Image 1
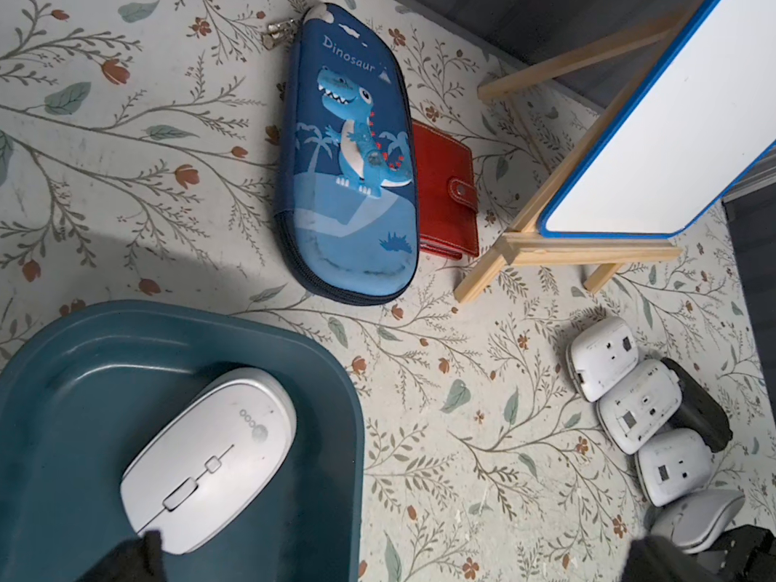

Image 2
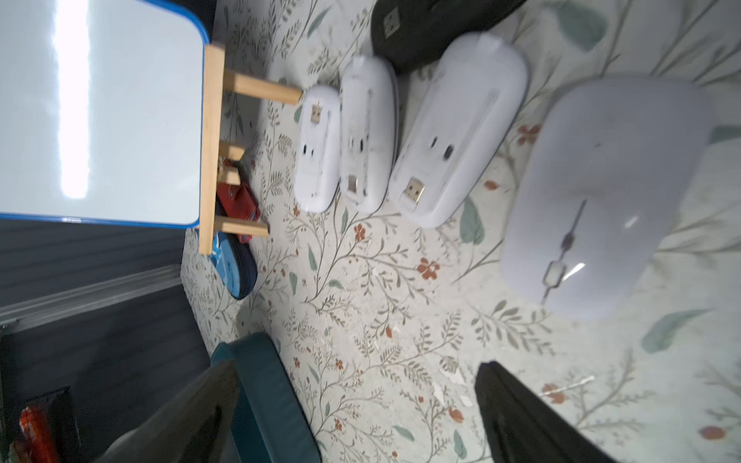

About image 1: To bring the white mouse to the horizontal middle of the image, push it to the right.
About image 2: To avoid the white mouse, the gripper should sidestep left.
